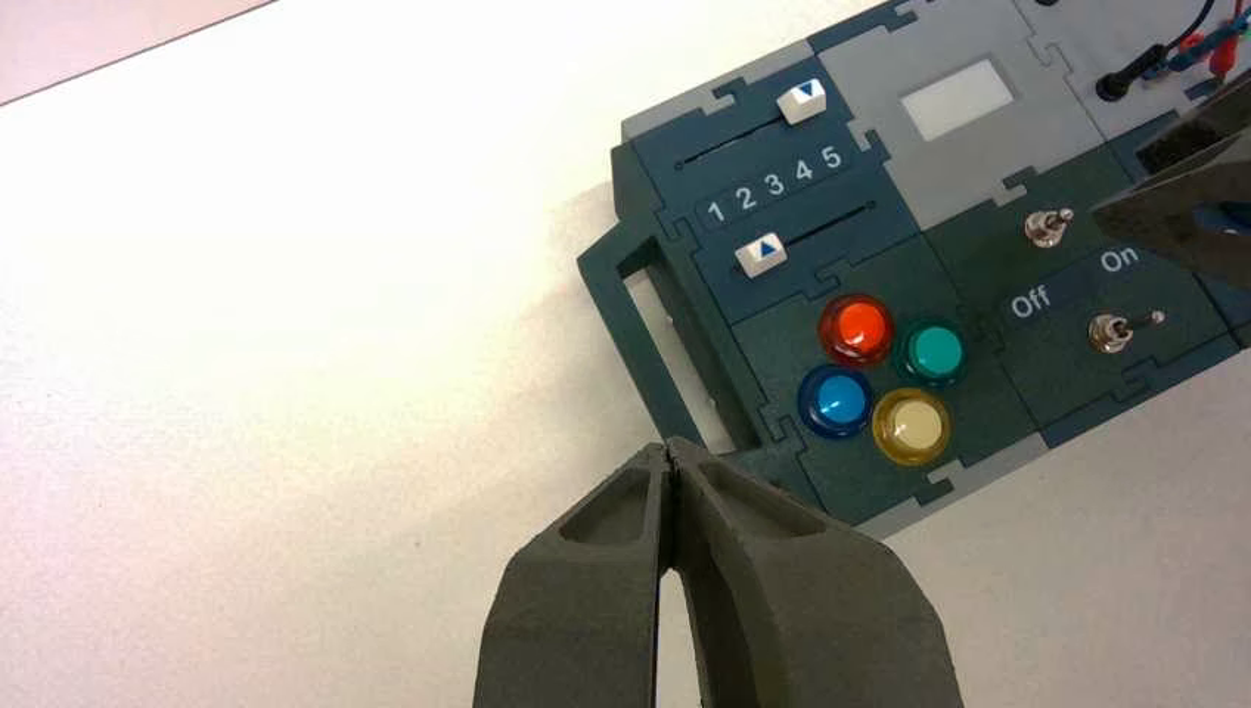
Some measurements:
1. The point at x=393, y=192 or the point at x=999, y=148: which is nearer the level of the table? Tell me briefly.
It's the point at x=393, y=192.
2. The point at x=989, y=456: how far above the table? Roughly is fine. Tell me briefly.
Its height is 0.09 m.
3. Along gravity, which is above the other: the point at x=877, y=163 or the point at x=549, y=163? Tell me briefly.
The point at x=877, y=163 is higher.
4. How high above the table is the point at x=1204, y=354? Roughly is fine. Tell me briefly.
It's 0.09 m up.
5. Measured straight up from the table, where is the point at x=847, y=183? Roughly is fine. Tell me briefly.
It's 0.09 m up.
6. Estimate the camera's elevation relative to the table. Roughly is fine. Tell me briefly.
It's 0.37 m up.
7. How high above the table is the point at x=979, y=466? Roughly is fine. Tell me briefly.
It's 0.09 m up.
